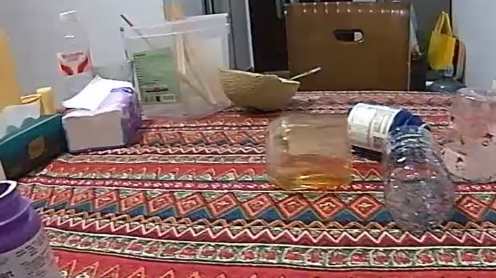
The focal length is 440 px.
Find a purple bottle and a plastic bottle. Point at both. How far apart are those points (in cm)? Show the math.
Purple bottle: pixel (10, 245), depth ≈ 26.2 cm
Plastic bottle: pixel (416, 181), depth ≈ 35.0 cm
Gap across the image ≈ 30.4 cm
Depth gap = 35.0 - 26.2 = 8.8 cm
Distance = sqrt(gap across the image^2 + depth gap^2) = sqrt(30.4^2 + 8.8^2) = 31.6 cm
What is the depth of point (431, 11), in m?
2.864
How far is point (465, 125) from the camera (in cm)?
42.6
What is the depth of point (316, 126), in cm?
42.7
